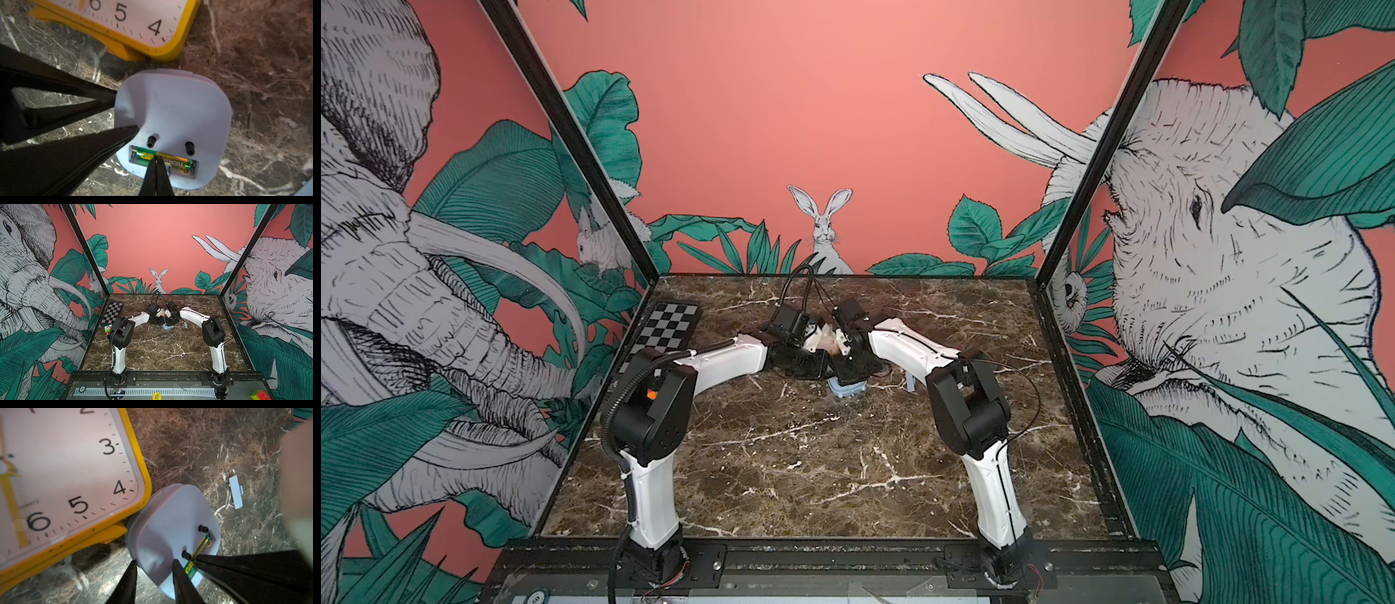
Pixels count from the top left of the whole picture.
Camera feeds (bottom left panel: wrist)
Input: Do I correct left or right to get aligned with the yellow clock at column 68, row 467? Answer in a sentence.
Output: To bring the tool in line with the yellow clock at column 68, row 467, nudge it left.
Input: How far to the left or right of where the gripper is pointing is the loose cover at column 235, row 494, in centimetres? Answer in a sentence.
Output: In the left-right direction, the loose cover at column 235, row 494 is displaced from the claw by 15.0 cm right.
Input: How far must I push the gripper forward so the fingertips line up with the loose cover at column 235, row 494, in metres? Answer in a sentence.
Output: Moving straight along its axis, the tool tip reaches the level of the loose cover at column 235, row 494 after 0.124 m.
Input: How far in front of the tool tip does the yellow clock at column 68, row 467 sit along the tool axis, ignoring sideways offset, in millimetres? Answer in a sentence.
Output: Along the gripper's pointing direction, the yellow clock at column 68, row 467 lies ahead of the fingertips by 11 mm.
